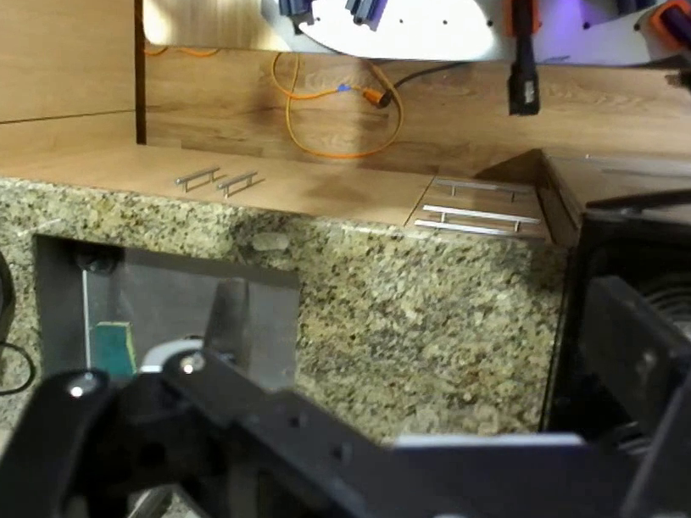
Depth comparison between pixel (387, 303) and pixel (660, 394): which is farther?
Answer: Farther: pixel (387, 303)
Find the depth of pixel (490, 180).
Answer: Roughly 173 cm.
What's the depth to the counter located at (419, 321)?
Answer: About 99 cm from the camera.
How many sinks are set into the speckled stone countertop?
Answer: There is one sink in the countertop.
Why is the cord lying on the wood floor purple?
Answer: It's orange, not purple.
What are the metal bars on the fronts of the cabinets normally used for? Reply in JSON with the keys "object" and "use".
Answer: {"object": "cabinet handles", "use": "pulling doors and drawers open"}
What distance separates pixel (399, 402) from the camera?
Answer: Looks like 104 cm.
